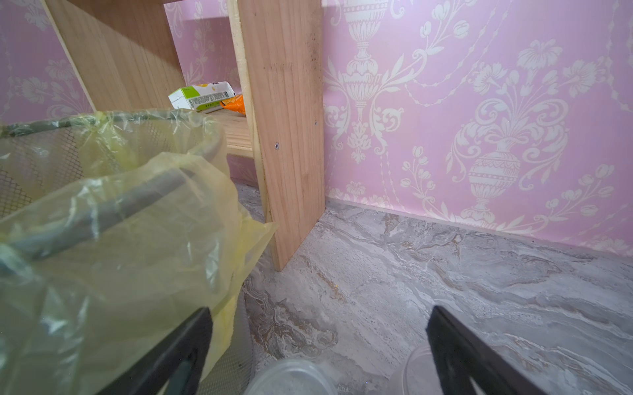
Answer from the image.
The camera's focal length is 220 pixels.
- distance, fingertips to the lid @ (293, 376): 0.233 m.
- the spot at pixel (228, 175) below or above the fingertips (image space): Above.
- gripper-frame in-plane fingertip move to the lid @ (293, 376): 0.029 m left, 0.215 m down.
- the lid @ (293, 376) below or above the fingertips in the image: Below.
